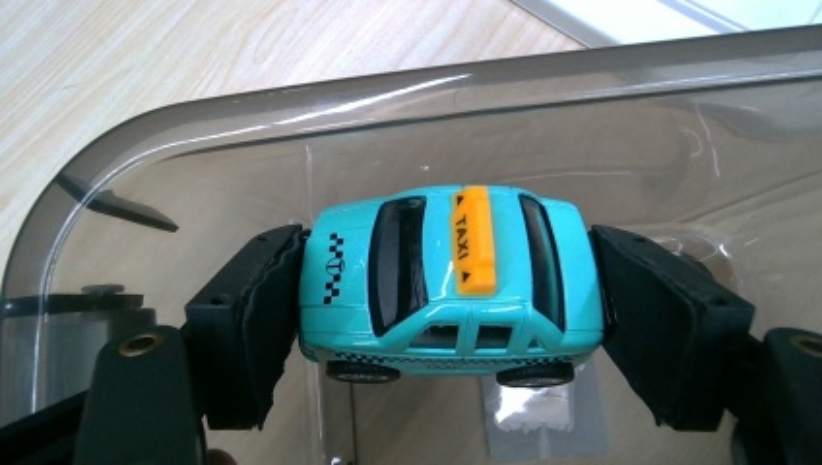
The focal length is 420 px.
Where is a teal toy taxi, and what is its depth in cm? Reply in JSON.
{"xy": [448, 283], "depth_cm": 7.6}
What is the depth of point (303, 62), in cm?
21.9
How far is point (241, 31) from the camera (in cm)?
22.4
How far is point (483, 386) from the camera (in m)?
0.190
